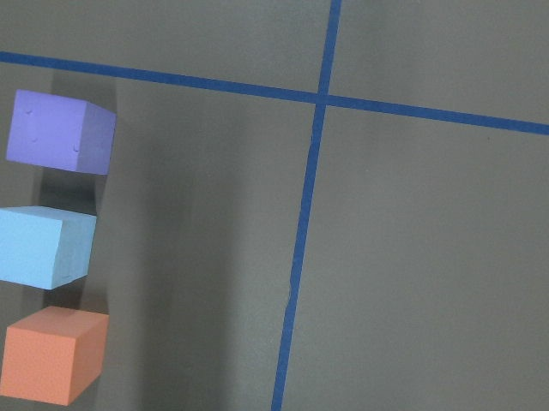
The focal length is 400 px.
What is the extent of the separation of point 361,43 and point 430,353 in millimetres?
309

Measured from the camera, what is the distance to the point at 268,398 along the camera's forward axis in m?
0.39

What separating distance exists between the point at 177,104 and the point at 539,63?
1.149 ft

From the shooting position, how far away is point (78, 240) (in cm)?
36.2

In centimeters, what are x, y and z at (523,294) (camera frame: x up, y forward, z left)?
(-8.9, 38.3, -24.2)

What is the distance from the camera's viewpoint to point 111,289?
1.287 feet

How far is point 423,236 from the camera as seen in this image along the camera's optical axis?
384 millimetres

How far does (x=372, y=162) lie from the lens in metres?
0.38

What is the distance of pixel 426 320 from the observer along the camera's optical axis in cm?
38.6

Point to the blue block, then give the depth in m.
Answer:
(45, 246), 0.327 m

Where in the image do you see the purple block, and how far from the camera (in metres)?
[59,132], 0.328 metres

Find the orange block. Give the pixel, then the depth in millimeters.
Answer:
(52,354), 332 millimeters

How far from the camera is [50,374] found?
1.090ft

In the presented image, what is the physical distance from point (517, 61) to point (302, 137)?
21.8 cm

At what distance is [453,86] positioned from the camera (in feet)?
1.24

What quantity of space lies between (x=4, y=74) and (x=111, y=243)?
0.649 ft

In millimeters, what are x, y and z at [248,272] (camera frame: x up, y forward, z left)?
(-68, 389, 26)
